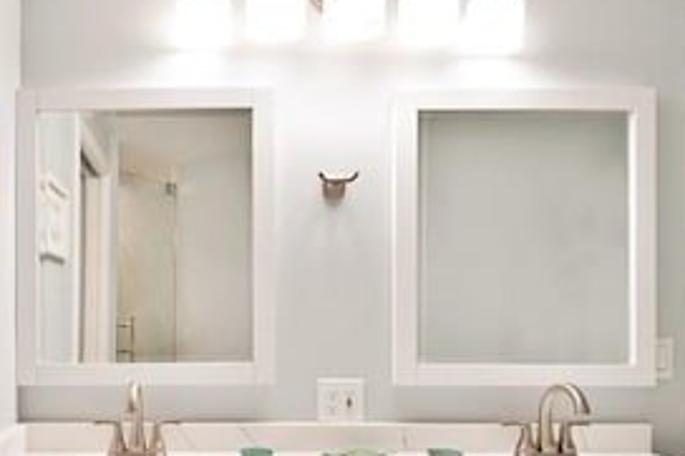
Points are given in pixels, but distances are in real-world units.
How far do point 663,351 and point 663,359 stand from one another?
0.02m

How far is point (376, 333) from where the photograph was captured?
196cm

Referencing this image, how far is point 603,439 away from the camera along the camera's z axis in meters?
2.00

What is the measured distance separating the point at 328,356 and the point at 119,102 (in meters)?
0.89

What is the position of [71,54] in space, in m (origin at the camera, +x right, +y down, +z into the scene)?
(-0.74, -0.48, 1.88)

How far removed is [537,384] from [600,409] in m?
0.19

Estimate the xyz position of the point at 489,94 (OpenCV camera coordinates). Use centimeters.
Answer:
(36, -34, 208)

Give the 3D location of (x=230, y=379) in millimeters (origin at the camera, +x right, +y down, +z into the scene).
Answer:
(-299, 404, 1829)

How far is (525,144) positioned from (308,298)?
2.34 feet

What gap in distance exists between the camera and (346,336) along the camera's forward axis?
1942mm

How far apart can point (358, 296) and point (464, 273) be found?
0.94ft

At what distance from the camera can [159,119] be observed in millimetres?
1900

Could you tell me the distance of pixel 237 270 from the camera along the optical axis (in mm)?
1888

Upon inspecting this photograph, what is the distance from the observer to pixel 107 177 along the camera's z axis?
6.06 ft

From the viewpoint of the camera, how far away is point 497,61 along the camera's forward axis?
6.97ft

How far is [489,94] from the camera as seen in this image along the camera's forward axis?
208 centimetres

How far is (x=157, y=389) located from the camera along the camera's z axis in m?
1.80

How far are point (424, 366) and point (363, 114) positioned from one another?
0.70m
